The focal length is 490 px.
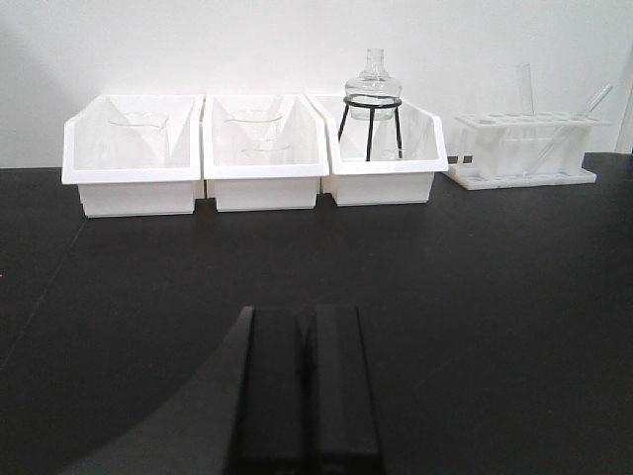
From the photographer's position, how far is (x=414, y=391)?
1.140 feet

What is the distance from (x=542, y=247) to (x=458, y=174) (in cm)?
21.9

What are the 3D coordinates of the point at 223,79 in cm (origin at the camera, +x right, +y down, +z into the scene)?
(-12.7, -21.5, 77.2)

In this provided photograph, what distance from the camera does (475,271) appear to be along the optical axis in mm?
504

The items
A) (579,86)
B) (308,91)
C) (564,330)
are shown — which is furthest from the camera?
(579,86)

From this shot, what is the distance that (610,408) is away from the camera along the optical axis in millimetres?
337

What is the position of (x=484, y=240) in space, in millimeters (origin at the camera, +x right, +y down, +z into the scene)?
(210, 28, 571)

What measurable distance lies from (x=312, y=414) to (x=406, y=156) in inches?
26.57

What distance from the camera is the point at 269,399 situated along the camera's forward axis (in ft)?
0.28

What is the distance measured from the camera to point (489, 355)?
384mm

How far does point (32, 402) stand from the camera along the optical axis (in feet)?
1.08

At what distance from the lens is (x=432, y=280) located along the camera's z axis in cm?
48.5

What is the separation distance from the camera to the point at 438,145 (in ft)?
2.13

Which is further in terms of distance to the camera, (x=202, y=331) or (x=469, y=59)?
(x=469, y=59)

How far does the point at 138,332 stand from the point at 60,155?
0.49 meters

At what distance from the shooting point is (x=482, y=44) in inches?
31.86

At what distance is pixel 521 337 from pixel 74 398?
1.127 ft

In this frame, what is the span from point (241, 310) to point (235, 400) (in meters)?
0.36

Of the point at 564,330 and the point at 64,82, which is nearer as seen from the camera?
the point at 564,330

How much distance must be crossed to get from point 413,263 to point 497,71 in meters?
0.48

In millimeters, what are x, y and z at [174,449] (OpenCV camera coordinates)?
(-17, 31, 66)

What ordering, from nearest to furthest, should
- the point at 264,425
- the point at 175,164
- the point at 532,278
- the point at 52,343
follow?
the point at 264,425, the point at 52,343, the point at 532,278, the point at 175,164

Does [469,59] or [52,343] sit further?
[469,59]
